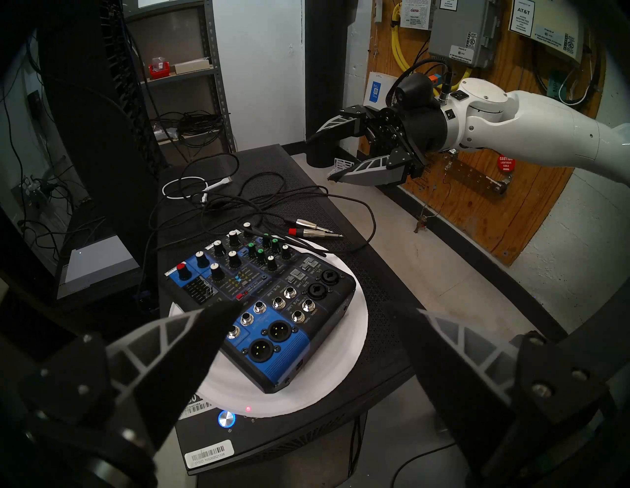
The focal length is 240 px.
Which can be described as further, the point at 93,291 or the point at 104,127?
the point at 93,291

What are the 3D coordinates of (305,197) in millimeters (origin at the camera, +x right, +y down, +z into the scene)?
(-15, -93, 489)

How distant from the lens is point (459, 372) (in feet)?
0.212

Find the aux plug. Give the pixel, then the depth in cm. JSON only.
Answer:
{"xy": [308, 224], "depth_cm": 41.4}

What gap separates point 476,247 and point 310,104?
4.477ft

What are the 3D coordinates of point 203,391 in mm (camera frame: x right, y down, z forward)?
(-114, 154, 227)

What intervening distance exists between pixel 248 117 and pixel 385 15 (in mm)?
1084

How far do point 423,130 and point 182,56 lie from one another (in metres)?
1.598

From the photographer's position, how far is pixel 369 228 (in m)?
1.399

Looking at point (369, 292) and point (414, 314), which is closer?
point (414, 314)

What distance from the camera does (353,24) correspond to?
4.119 feet

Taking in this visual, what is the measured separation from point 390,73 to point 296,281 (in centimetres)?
138.2

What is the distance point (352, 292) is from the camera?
0.883 ft

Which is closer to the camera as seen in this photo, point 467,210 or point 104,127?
point 104,127

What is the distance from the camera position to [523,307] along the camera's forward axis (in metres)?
0.986

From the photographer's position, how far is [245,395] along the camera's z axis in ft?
0.745

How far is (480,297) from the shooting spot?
106.8 cm

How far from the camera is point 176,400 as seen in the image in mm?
67
